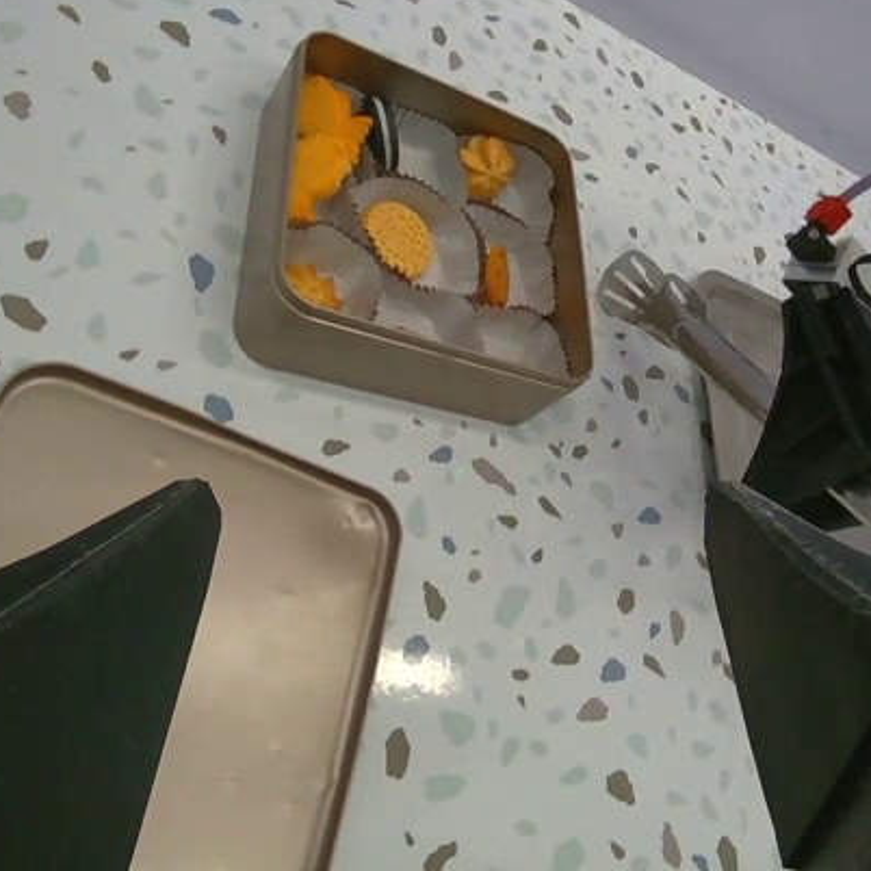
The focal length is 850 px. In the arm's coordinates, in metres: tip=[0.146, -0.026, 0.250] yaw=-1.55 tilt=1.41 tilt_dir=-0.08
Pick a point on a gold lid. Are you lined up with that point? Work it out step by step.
Gold lid: pixel (269, 590)
Where the gripper would land if lowered vertically: (136, 697)
Gap right in the picture ≈ 0.047 m
Gap up in the picture ≈ 0.049 m
Picture right, in the arm's axes = (cos(yaw), sin(yaw)) = (cos(-1.55), sin(-1.55)) = (0.021, -1.000)
Picture up, in the arm's axes = (-sin(yaw), cos(yaw)) = (1.000, 0.021)
Move = gap right × picture right + gap up × picture up = 0.047 × (0.021, -1.000) + 0.049 × (1.000, 0.021) = (0.050, -0.046) m
New position = tip + move = (0.146, -0.026) + (0.050, -0.046) = (0.196, -0.072) m
Distance to move = √(0.050² + (-0.046)²) = 0.068 m
Lined up (within 0.02 m)? 0.068 ≥ 0.02, so no
